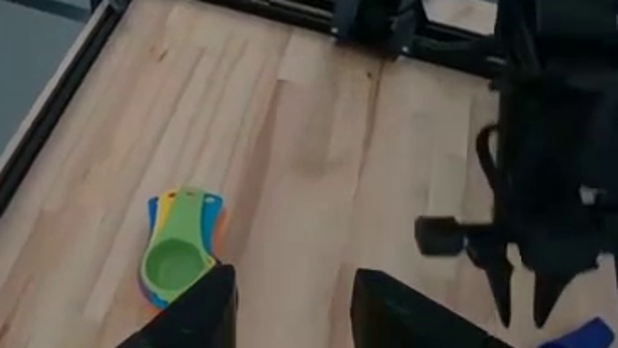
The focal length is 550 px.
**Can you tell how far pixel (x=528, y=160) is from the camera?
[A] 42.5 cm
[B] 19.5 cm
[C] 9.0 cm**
A

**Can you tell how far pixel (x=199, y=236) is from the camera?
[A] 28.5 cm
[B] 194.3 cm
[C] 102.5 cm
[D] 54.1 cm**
D

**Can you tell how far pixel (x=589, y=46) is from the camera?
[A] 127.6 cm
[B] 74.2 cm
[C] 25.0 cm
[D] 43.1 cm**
D

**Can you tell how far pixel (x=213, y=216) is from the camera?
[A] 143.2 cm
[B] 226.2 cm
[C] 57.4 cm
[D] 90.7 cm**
C

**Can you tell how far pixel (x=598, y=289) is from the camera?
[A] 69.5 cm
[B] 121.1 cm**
A

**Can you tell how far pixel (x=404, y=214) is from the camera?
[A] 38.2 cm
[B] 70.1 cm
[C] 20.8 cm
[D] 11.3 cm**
B

